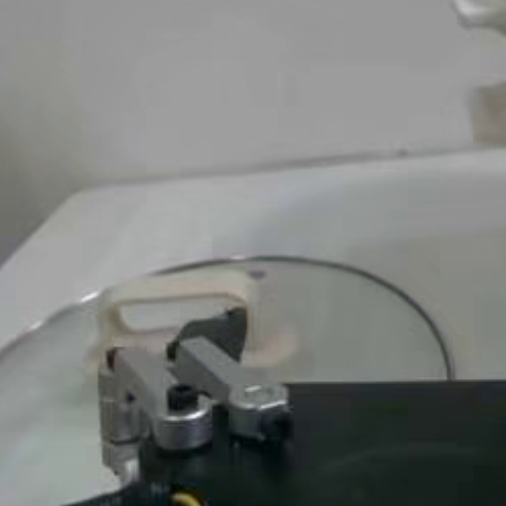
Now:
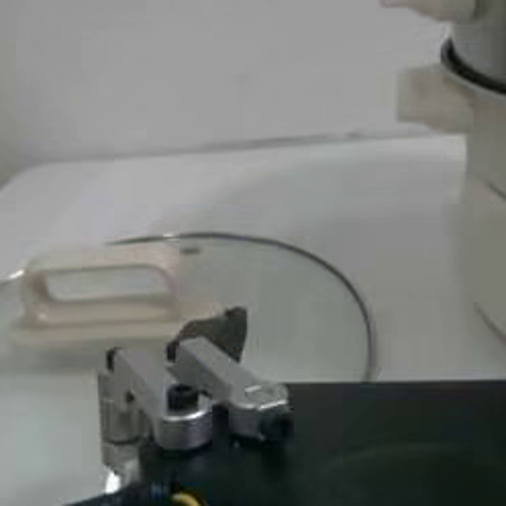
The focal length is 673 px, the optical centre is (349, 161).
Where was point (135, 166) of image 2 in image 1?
[185, 187]
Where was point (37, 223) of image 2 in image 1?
[93, 247]
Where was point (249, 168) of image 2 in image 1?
[300, 187]
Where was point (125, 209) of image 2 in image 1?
[179, 231]
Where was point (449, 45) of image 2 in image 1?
out of view
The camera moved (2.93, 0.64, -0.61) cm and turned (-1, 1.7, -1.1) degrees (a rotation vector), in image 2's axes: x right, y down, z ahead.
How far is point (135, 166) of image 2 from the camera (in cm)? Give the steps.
In image 1: (185, 187)
Lens distortion: small
With the camera's turn undone = (185, 187) rotated by (1, -1.7, 1.1) degrees = (163, 172)
Disparity in x = 163 − 135 = 28 px
Pixels from centre = 163 − 349 = -186 px
Depth = (focal length × move right − pixels from centre × move ahead) ÷ disparity = (673 × 2.93 − (-186) × (-0.61)) ÷ 28 = (1971.89 − 113.46) ÷ 28 = 1858.43 ÷ 28 = 66.4 cm
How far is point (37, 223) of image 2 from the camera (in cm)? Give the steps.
In image 1: (93, 247)
Lens distortion: small
With the camera's turn undone = (93, 247) rotated by (1, -1.7, 1.1) degrees = (69, 231)
Disparity in x = 69 − 37 = 32 px
Pixels from centre = 69 − 349 = -280 px
Depth = (focal length × move right − pixels from centre × move ahead) ÷ disparity = (673 × 2.93 − (-280) × (-0.61)) ÷ 32 = (1971.89 − 170.8) ÷ 32 = 1801.09 ÷ 32 = 56.3 cm
